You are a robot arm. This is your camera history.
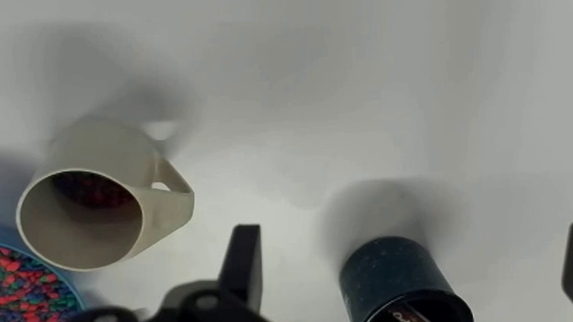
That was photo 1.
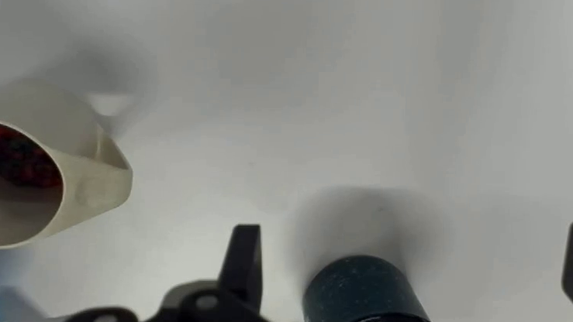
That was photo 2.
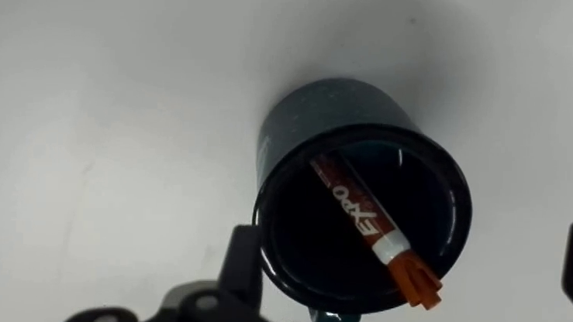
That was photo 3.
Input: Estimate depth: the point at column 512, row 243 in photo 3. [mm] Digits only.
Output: 386
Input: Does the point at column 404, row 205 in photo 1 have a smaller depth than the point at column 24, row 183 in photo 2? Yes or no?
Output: No
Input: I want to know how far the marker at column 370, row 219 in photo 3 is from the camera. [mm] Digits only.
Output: 275
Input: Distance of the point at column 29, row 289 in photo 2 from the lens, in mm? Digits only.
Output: 454
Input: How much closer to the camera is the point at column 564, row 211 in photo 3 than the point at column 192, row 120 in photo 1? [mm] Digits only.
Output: 86
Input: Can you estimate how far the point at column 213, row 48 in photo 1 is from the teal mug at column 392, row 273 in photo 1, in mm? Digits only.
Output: 238
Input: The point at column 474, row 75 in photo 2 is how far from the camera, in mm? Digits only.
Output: 428
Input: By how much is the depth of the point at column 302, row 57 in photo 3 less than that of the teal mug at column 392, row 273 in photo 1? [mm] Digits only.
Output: 163
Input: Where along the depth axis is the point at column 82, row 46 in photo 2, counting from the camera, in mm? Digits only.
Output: 394
